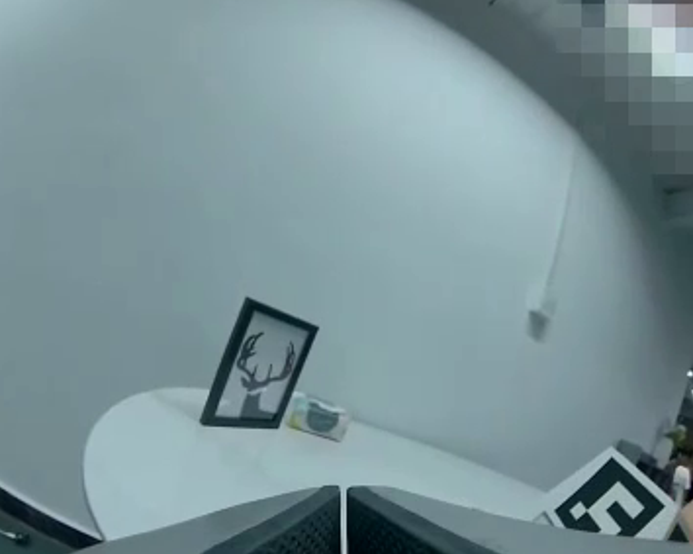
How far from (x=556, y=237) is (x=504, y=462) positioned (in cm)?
88.6

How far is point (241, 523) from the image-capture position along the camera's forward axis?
0.203 ft

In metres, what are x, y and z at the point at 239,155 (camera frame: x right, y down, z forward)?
(-0.279, -0.333, 0.769)

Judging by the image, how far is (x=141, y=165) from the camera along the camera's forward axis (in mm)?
701

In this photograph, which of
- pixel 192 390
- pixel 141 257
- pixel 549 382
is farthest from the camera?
pixel 549 382

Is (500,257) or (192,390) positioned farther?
(500,257)

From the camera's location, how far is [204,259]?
2.340ft

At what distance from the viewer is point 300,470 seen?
364mm

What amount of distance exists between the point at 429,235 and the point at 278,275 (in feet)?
1.487

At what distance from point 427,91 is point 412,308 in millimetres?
737

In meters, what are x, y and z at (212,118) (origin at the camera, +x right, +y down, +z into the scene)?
(-0.360, -0.451, 0.763)

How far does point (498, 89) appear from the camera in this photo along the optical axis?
1047 mm

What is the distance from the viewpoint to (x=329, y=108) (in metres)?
0.850

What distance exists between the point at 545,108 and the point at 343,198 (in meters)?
1.051

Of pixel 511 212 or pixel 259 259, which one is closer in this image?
pixel 259 259

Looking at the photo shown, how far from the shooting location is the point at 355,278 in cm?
80.7

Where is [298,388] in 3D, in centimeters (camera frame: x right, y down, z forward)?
(-12.7, 29.0, 73.0)

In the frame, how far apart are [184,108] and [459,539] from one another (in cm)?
100.3

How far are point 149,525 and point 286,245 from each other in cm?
67.3

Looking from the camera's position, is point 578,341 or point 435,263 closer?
point 435,263

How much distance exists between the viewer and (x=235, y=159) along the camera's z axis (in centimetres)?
76.5

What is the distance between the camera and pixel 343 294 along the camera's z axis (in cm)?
79.4

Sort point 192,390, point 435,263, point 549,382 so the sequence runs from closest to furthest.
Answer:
point 192,390 < point 435,263 < point 549,382
